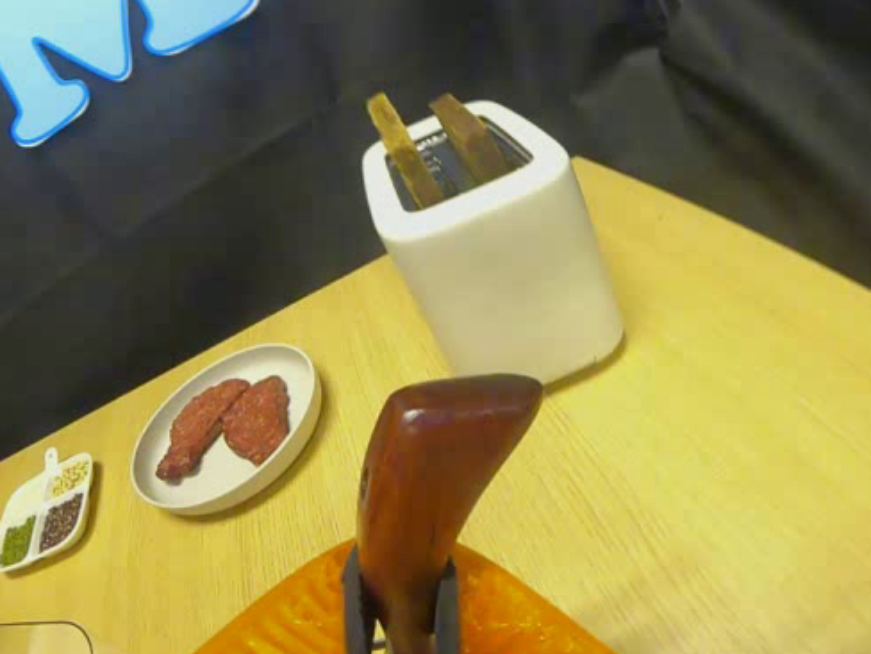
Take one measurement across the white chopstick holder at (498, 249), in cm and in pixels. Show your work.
Physical size ≈ 11.4 cm
Edge pixels: (397, 266), (583, 199)
Size in pixels = √((583 - 397)² + (266 - 199)²) = 198 px
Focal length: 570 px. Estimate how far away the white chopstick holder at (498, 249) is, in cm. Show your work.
Depth = focal length × physical size / size in pixels = 570 × 11.4 / 198 = 32.8 cm
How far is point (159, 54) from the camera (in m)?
0.61
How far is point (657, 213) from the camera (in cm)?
49.4
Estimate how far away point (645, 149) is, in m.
0.77
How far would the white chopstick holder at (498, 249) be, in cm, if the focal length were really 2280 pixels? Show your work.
Depth = focal length × physical size / size in pixels = 2280 × 11.4 / 198 = 131.3 cm
